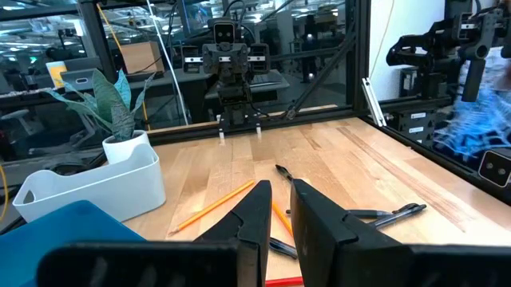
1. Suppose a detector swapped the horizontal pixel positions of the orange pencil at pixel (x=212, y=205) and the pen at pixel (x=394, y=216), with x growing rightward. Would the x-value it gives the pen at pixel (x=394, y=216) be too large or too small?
Too small
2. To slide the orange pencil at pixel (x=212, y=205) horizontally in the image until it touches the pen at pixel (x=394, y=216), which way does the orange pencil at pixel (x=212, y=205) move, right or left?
Right
